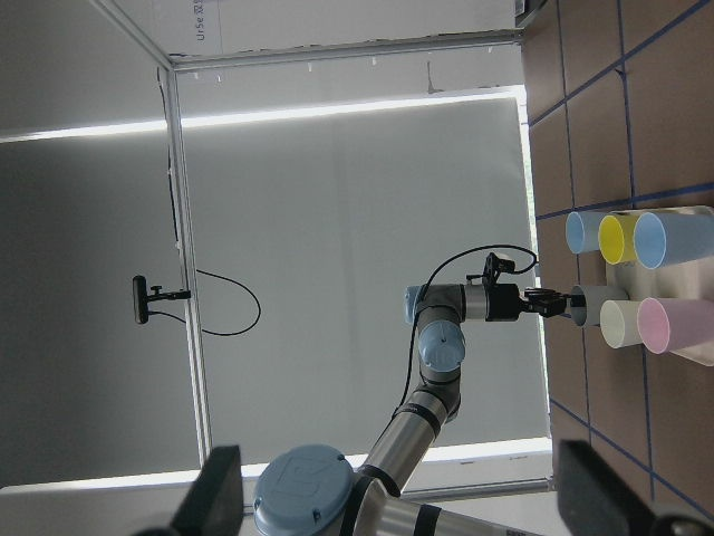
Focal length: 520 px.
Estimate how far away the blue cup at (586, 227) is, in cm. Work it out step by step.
True span: about 7.1 cm
Edges: (586, 211), (586, 251)
Span in pixels = 251 - 211 = 40 px
Depth = focal length * true span / span in pixels = 520 * 7.1 / 40 = 92.3 cm
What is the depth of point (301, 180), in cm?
181.9
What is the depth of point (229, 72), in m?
1.403
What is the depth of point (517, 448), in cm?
178.5
